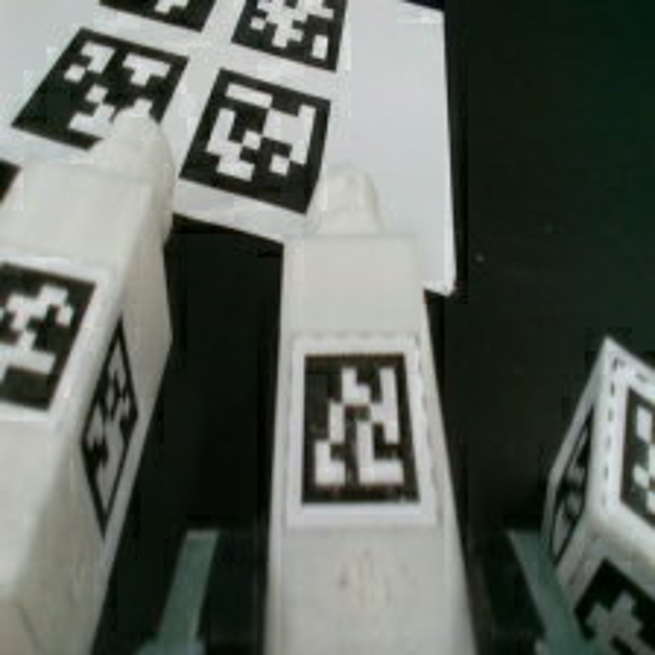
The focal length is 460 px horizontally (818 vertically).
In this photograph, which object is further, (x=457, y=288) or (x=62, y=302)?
(x=457, y=288)

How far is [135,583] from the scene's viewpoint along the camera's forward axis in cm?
10.0

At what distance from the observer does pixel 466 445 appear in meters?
0.13

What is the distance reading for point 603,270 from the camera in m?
0.17

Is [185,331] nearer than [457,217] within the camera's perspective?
Yes

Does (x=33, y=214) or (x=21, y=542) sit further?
(x=33, y=214)

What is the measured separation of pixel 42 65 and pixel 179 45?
2.06 inches

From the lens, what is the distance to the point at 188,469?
4.45 inches

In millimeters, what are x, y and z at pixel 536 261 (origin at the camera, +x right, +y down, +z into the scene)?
(72, -12, 163)

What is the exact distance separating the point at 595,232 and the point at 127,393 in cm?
16.4

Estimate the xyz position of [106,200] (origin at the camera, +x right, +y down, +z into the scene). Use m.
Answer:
(-0.051, -0.015, 0.105)

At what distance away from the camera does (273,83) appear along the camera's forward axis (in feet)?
0.64

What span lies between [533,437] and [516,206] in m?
0.07

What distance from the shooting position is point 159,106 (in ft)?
0.58

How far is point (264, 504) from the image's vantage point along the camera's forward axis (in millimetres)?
111

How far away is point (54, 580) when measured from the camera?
76mm

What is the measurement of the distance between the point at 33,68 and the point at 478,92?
18.5 centimetres

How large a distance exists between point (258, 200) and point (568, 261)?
0.11m

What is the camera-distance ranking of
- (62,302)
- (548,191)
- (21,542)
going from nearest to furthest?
1. (21,542)
2. (62,302)
3. (548,191)

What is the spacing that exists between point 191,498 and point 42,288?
41 millimetres

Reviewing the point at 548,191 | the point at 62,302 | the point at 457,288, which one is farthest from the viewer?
the point at 548,191

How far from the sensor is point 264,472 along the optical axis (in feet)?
0.38

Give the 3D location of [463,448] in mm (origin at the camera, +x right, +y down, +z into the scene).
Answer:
(36, 19, 125)
